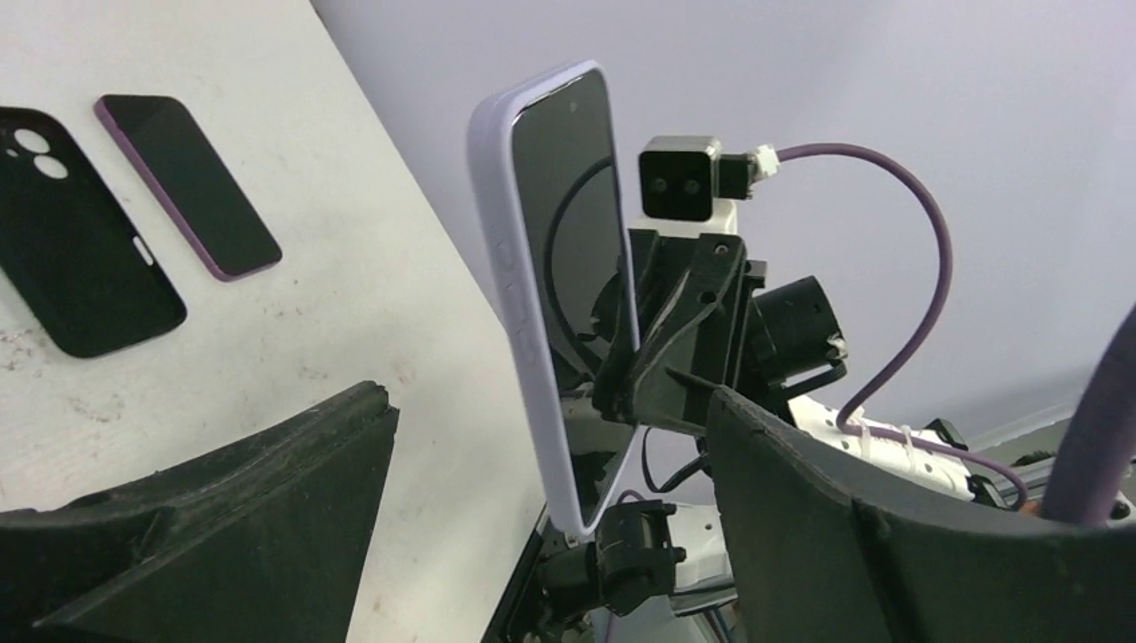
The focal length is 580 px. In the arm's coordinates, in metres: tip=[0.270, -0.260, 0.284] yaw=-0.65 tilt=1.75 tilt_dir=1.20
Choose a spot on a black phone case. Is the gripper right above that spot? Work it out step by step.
Black phone case: at (85, 273)
Spot straight below the gripper: below the picture
Error right in the picture: about -0.106 m
Error up in the picture: about 0.179 m
Picture right, in the arm's axes = (cos(yaw), sin(yaw)) = (cos(-0.65), sin(-0.65)) = (0.796, -0.605)
Picture up, in the arm's axes = (-sin(yaw), cos(yaw)) = (0.605, 0.796)
Move = error right * picture right + error up * picture up = -0.106 * (0.796, -0.605) + 0.179 * (0.605, 0.796) = (0.024, 0.207) m
Target = tip + move = (0.270, -0.260) + (0.024, 0.207) = (0.294, -0.053) m
Length of the move = sqrt(0.024^2 + 0.207^2) = 0.208 m
Lined up (within 0.02 m)? 0.208 >= 0.02, so no
